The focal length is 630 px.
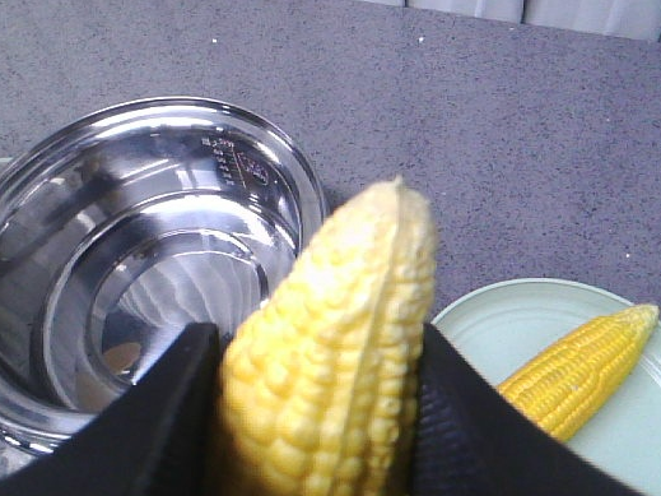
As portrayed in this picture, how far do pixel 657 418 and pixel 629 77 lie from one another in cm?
32.6

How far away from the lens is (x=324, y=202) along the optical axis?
393 millimetres

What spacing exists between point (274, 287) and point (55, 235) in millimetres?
164

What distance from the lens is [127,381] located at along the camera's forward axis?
1.480 feet

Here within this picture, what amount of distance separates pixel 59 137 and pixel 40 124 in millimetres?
208

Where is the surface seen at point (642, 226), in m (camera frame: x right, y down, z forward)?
(0.241, -0.017, 0.498)

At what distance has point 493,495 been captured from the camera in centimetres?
7.0

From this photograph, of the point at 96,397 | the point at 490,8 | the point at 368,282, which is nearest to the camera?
the point at 368,282

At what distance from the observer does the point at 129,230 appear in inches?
19.42

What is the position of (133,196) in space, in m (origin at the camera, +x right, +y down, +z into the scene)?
(-0.154, -0.040, 0.488)

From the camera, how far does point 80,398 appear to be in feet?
1.418

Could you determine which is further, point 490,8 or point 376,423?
point 490,8

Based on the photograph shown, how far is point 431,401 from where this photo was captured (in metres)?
0.098

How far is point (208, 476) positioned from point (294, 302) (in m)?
0.032

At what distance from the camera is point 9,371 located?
35.9cm

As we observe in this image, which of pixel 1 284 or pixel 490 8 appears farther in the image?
pixel 490 8

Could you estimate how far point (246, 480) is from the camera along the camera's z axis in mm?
102
